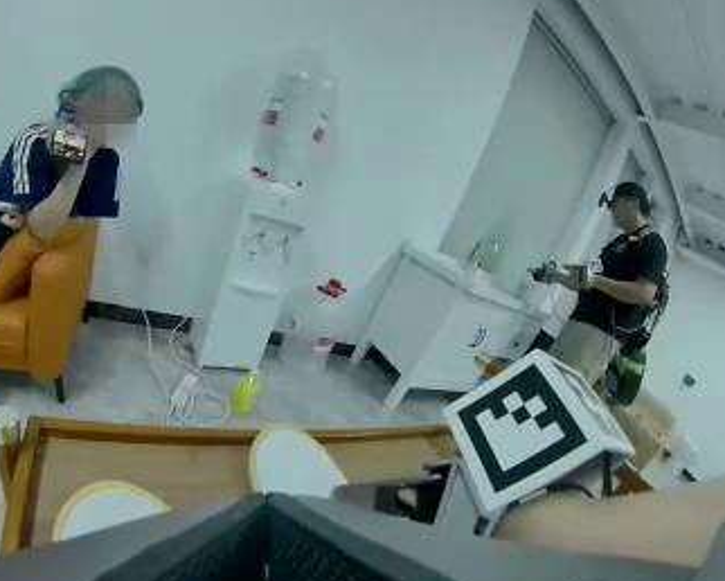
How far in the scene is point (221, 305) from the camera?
130.0 cm

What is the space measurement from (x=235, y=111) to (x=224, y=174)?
27.0 centimetres

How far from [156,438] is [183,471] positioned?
42 mm

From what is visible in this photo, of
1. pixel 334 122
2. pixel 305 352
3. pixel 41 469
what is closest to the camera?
pixel 41 469

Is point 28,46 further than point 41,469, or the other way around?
point 28,46

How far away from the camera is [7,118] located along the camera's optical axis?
77.9cm

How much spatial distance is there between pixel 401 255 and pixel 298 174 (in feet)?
2.805

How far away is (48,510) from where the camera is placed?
0.142 m

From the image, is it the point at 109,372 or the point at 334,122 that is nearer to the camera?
the point at 109,372

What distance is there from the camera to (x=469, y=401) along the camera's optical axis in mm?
193

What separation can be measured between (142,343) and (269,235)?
77.8 centimetres

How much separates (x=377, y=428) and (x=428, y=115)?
66.77 inches

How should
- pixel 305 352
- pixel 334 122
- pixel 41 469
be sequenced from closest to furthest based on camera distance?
pixel 41 469, pixel 334 122, pixel 305 352

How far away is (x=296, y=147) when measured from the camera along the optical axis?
1.265m

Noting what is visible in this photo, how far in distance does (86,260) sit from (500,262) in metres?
2.480

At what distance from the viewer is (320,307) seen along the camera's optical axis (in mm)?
1670

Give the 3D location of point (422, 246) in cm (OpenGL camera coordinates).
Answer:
(34.5, 25.2, -202.5)

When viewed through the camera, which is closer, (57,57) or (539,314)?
(57,57)

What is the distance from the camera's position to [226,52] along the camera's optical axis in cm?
114.9

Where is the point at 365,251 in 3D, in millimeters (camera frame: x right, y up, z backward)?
(21, 215, -1890)

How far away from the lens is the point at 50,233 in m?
0.652

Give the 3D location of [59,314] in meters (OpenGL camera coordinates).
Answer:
(-0.833, -0.049, -0.698)

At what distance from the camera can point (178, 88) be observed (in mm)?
1115
